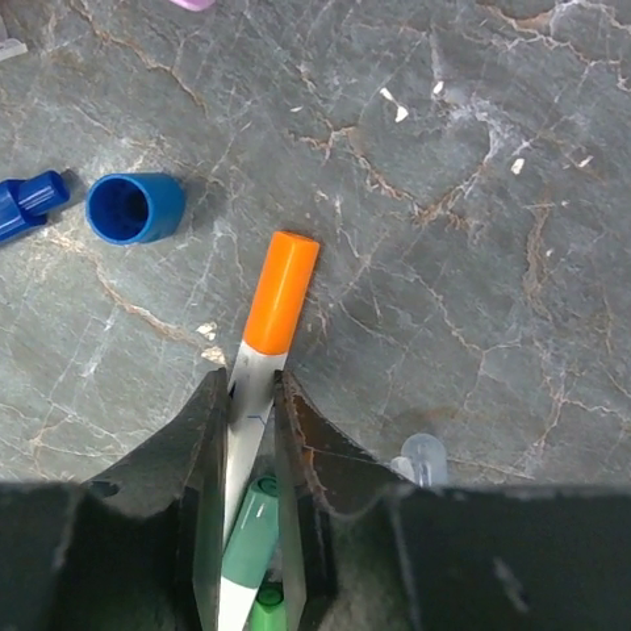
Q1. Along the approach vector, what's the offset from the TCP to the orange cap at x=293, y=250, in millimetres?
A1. 19mm

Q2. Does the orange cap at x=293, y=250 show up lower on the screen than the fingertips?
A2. no

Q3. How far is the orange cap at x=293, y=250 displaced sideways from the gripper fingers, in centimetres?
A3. right 1.0cm

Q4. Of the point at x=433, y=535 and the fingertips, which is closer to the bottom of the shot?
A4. the point at x=433, y=535

